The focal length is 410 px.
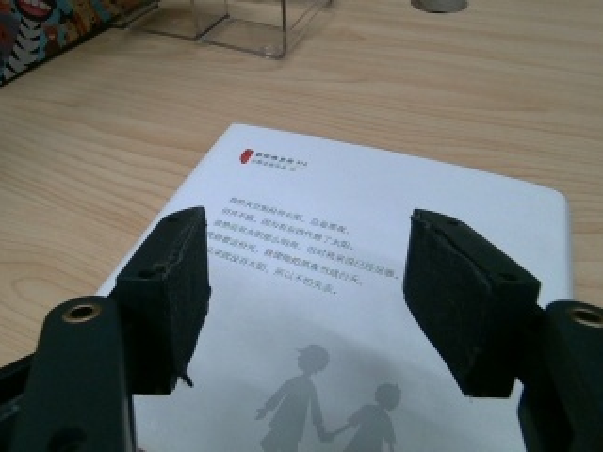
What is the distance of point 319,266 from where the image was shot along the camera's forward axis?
141 millimetres

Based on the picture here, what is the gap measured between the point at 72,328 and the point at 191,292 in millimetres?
26

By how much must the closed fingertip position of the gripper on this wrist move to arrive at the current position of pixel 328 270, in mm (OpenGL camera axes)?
(8, -8, -27)

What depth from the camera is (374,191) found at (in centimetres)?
16.5

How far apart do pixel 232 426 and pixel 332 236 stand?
0.071 meters

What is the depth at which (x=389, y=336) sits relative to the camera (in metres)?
0.124

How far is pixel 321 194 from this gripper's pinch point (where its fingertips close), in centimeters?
5.5

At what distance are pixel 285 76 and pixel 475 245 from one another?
0.251 metres

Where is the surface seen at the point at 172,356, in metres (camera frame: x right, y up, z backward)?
(-0.023, -0.023, -0.071)

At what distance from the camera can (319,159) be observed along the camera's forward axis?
179 millimetres

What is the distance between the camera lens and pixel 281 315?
12.9 centimetres

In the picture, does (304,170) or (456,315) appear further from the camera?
(304,170)

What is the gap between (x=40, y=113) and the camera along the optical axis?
0.908 ft

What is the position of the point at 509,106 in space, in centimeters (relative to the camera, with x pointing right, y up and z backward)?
(13.2, 7.6, -26.8)

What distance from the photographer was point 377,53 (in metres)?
0.318

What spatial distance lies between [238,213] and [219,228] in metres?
0.010

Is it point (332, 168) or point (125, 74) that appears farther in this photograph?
point (125, 74)

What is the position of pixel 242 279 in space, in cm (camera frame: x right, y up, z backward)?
(-2.0, -1.8, -13.9)

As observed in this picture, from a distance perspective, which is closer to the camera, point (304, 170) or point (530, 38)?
point (304, 170)

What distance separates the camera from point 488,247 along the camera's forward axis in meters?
0.081

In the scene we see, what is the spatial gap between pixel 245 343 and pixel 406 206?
3.14 inches

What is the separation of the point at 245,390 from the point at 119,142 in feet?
0.651

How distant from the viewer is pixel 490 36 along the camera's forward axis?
333 millimetres

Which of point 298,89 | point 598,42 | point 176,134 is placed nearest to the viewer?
point 176,134

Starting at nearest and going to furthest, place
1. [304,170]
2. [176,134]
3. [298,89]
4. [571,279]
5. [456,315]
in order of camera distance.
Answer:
[456,315] < [571,279] < [304,170] < [176,134] < [298,89]

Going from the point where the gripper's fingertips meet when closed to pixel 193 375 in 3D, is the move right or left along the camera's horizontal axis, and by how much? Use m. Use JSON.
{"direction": "left", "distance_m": 0.033}

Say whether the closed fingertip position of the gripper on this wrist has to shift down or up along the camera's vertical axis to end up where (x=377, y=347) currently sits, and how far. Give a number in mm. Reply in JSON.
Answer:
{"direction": "down", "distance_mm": 29}
